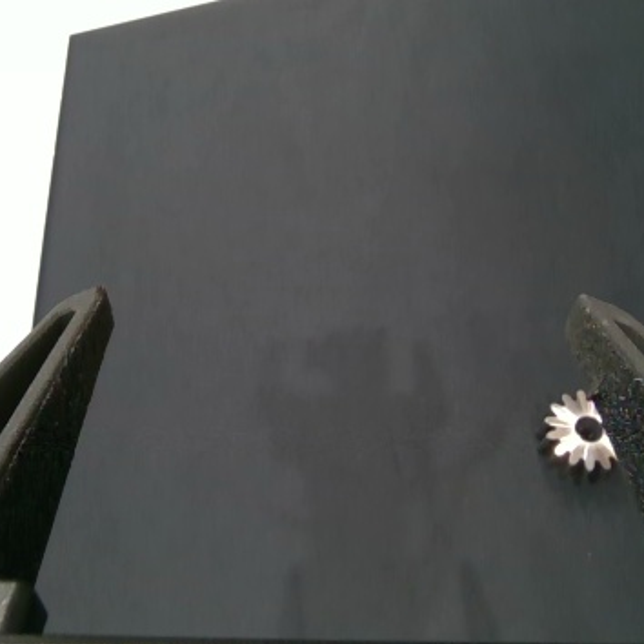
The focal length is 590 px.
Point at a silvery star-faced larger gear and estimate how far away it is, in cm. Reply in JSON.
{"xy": [584, 444], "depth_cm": 35.3}
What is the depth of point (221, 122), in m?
0.571
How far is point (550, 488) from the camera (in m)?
0.376
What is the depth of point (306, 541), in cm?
38.7
